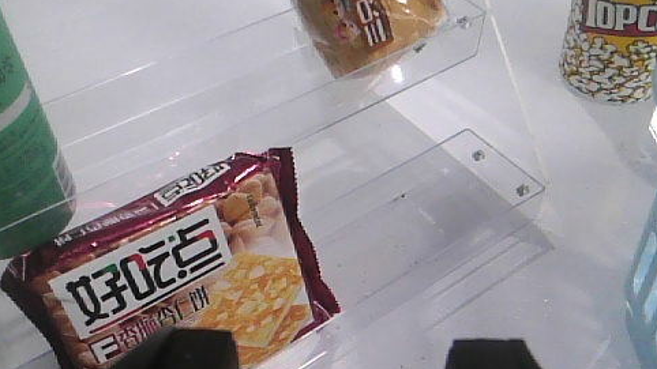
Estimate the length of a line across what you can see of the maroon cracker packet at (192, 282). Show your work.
Actual size ≈ 13.4 cm
Endpoints: (53, 349), (303, 230)
Size in the image = √((303 − 53)² + (349 − 230)²) = 277 px
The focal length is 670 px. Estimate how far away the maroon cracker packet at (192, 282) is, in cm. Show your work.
Distance = focal length × actual size ÷ size in the image = 670 × 13.4 ÷ 277 = 32.4 cm
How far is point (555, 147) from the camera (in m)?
0.53
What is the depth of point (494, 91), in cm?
57.5
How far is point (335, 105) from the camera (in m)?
0.39
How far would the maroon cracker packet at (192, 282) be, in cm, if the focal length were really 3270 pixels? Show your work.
Distance = focal length × actual size ÷ size in the image = 3270 × 13.4 ÷ 277 = 158.2 cm
